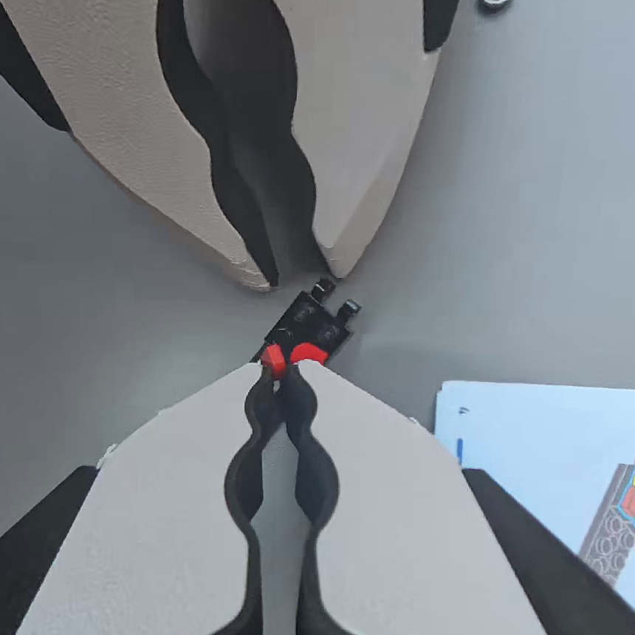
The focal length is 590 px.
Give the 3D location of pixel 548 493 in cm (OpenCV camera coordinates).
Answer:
(5.2, 4.1, 13.4)

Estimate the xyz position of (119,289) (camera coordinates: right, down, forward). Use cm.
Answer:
(-5.6, -0.6, 16.7)

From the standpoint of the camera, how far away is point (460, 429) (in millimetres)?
142

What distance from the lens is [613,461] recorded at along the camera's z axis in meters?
0.133

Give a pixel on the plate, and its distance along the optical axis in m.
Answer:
[311, 317], 0.149 m

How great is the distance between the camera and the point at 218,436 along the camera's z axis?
0.098 m

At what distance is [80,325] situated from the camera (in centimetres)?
16.9

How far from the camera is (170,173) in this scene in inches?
4.67

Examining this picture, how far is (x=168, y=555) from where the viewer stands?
73mm

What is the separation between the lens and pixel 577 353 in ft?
0.461

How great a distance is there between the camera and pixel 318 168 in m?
0.118
